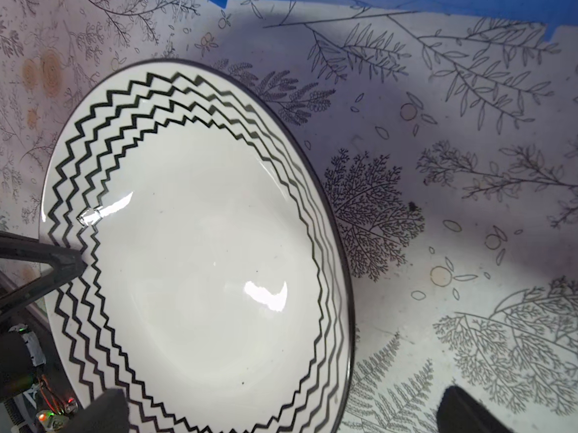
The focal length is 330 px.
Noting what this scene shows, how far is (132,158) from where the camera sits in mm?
202

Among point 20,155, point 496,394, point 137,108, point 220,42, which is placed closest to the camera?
point 496,394

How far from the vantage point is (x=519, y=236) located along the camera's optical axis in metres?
0.14

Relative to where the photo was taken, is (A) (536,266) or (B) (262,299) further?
(B) (262,299)

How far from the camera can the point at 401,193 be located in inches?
6.33

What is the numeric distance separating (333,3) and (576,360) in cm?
18.1

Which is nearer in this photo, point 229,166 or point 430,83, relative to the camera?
point 430,83

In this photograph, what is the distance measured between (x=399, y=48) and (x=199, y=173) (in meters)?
0.12

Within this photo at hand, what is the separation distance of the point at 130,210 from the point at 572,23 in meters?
0.23

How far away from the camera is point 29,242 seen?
0.20 m

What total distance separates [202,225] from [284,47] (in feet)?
0.35

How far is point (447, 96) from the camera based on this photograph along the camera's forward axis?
0.15 meters

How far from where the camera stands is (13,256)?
0.644ft

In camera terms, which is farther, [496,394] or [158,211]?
[158,211]

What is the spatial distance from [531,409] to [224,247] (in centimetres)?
16.5

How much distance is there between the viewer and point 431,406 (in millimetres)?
164

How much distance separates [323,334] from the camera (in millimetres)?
157

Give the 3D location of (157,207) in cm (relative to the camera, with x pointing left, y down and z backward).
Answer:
(8.5, -0.6, -21.4)

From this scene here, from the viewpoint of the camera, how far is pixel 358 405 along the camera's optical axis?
0.18 meters

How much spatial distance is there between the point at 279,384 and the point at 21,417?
392 millimetres

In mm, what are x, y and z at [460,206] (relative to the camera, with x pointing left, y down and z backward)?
(-75, -4, -149)

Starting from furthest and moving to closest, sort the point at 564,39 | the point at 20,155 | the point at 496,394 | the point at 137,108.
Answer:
the point at 20,155 > the point at 137,108 > the point at 496,394 > the point at 564,39

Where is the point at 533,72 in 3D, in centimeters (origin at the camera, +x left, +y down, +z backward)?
(-9.4, -5.2, -13.1)
